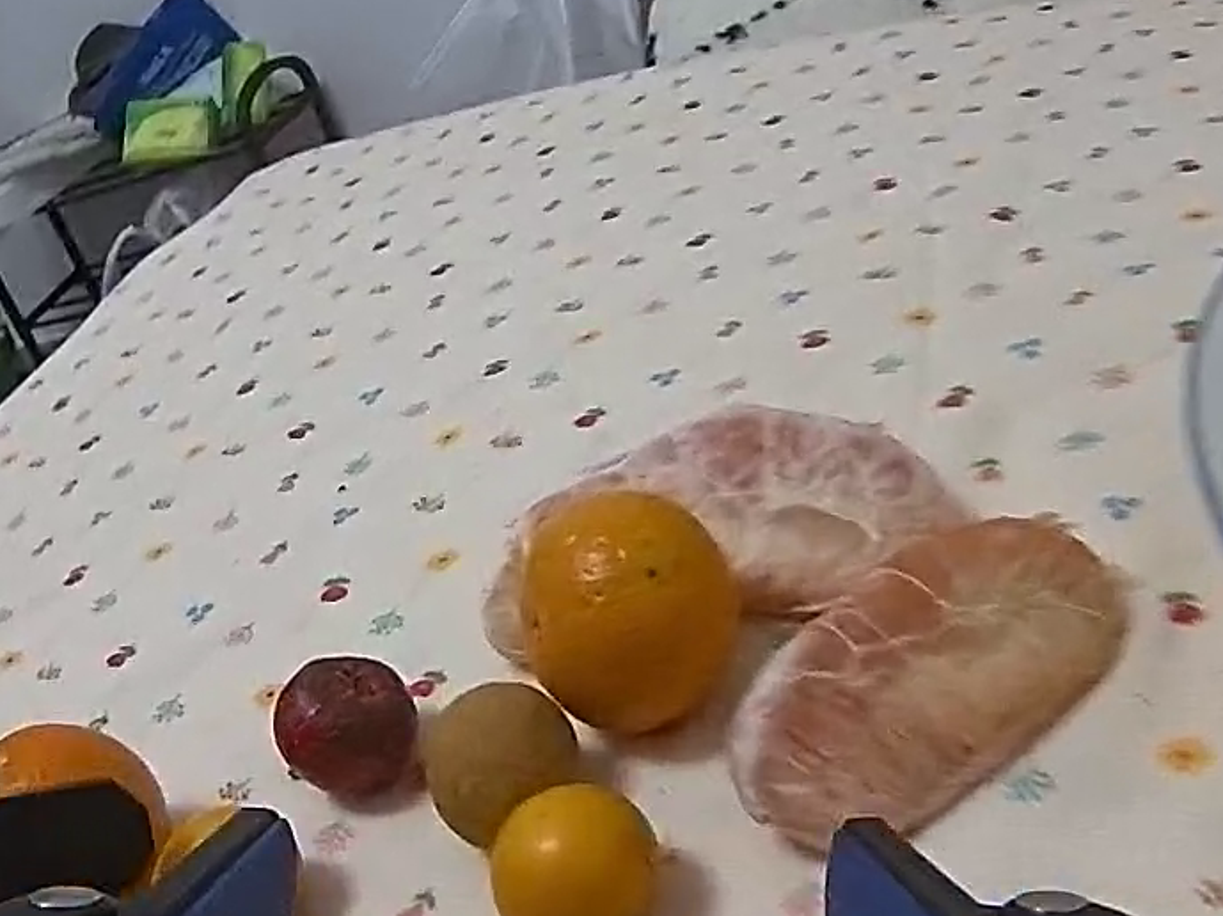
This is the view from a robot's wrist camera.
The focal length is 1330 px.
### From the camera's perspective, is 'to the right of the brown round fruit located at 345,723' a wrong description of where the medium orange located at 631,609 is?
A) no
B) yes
A) no

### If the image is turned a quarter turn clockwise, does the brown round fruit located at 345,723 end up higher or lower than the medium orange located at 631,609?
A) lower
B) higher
B) higher

